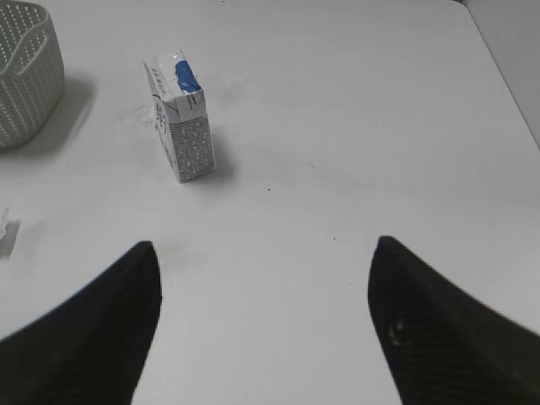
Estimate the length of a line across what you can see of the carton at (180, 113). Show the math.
Actual span ≈ 11.4 cm
Edges: (169, 55), (193, 179)
Span in pixels = √((193 − 169)² + (179 − 55)²) = 126 px
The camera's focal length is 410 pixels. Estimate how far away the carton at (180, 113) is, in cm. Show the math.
Distance = focal length × actual span ÷ span in pixels = 410 × 11.4 ÷ 126 = 37.1 cm
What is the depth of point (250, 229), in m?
0.37
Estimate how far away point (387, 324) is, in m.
0.11
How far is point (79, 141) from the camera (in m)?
0.44
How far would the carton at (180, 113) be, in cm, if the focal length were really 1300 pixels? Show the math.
Distance = focal length × actual span ÷ span in pixels = 1300 × 11.4 ÷ 126 = 117.6 cm
